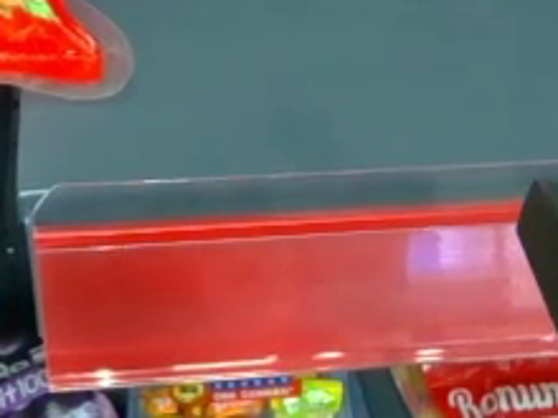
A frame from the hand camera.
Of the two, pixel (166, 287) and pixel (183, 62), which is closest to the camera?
Pixel (166, 287).
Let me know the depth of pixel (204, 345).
21.1 cm.
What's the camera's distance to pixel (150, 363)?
21.1 cm.
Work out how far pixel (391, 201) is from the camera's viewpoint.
20.9 cm.
